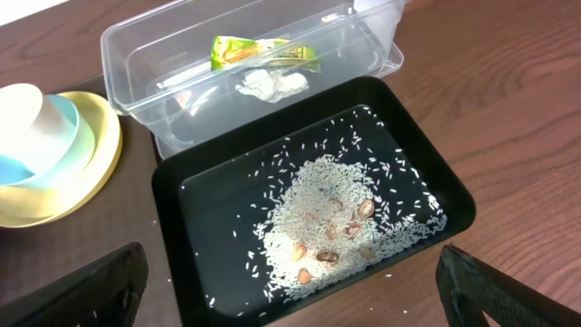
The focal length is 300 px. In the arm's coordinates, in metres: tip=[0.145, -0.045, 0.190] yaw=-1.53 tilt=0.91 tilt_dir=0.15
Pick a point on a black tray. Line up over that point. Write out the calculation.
Black tray: pixel (204, 189)
Spot straight below the gripper: (317, 297)
Gap right in the image: about -0.121 m
Gap up in the image: about 0.110 m
Image right, in the arm's axes = (cos(yaw), sin(yaw)) = (cos(-1.53), sin(-1.53)) = (0.041, -0.999)
Image up, in the arm's axes = (-sin(yaw), cos(yaw)) = (0.999, 0.041)
Move = gap right * image right + gap up * image up = -0.121 * (0.041, -0.999) + 0.110 * (0.999, 0.041) = (0.105, 0.125) m
New position = tip + move = (0.145, -0.045) + (0.105, 0.125) = (0.250, 0.080) m
Distance to move = sqrt(0.105^2 + 0.125^2) = 0.163 m
Lined up to begin with (within 0.02 m)? 0.163 >= 0.02, so no
